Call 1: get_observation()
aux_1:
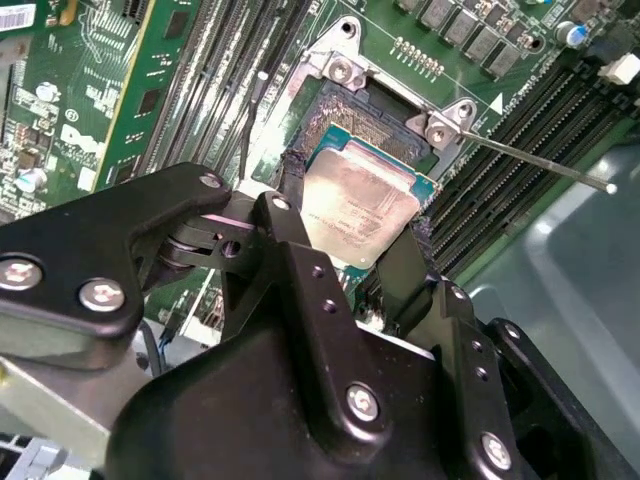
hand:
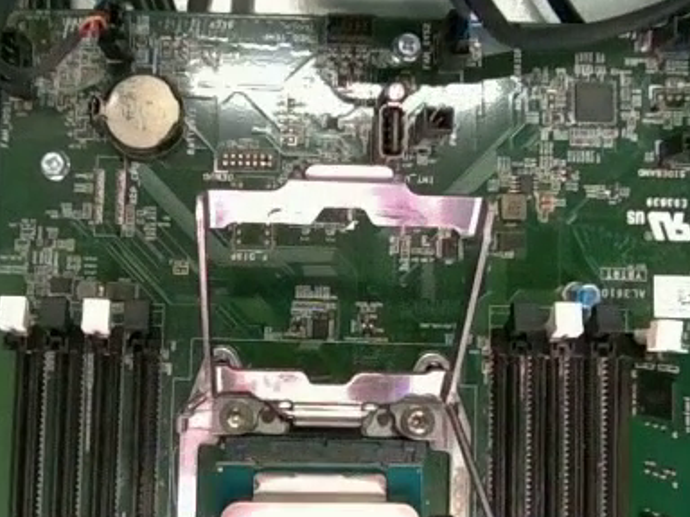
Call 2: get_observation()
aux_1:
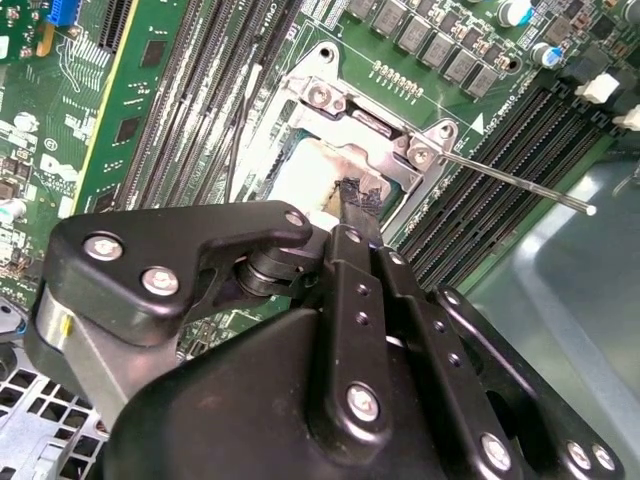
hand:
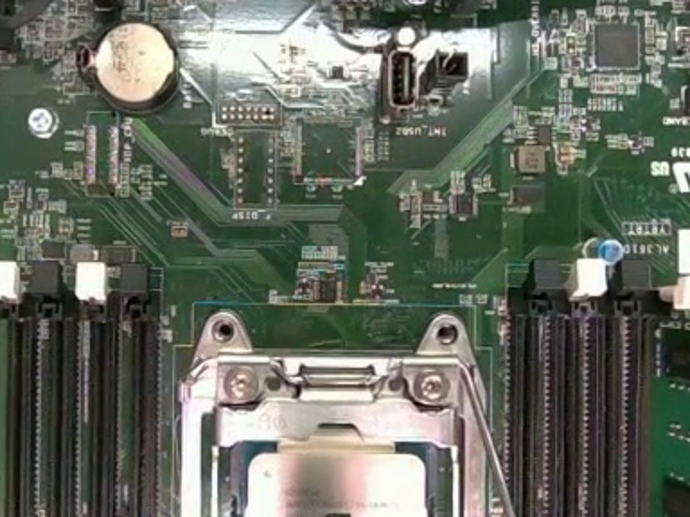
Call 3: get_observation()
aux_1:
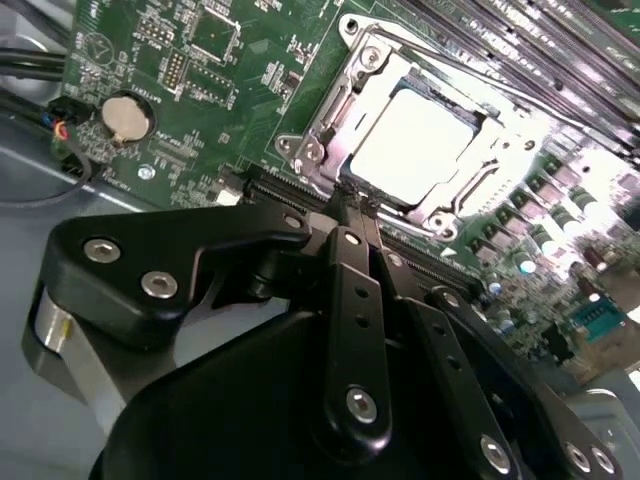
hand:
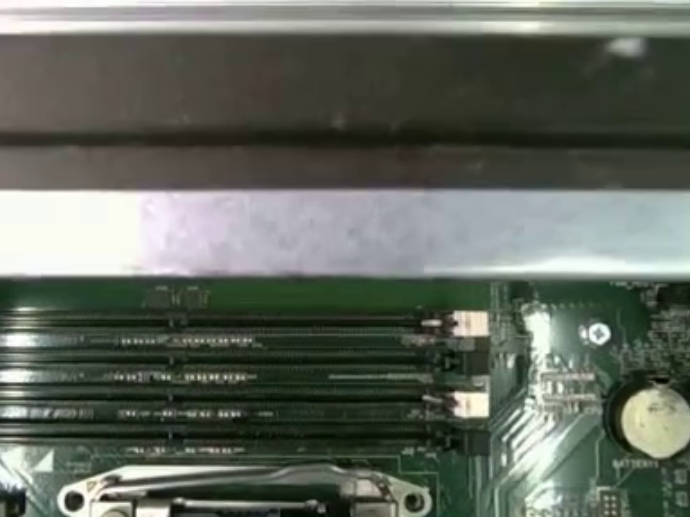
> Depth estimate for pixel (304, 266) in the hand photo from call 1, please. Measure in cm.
19.0 centimetres or so.
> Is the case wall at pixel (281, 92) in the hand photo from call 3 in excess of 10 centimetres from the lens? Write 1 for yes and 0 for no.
0
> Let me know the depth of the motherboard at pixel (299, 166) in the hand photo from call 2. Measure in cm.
Maybe 18.0 centimetres.
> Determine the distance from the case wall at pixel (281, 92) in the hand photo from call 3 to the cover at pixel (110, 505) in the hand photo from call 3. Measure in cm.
It comes to 16.7 centimetres.
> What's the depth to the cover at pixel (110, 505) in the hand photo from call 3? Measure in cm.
Estimated at 18.7 centimetres.
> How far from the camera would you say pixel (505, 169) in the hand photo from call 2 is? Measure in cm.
About 18.6 centimetres from the camera.
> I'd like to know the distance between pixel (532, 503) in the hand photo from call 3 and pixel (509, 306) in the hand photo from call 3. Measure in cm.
5.5 centimetres
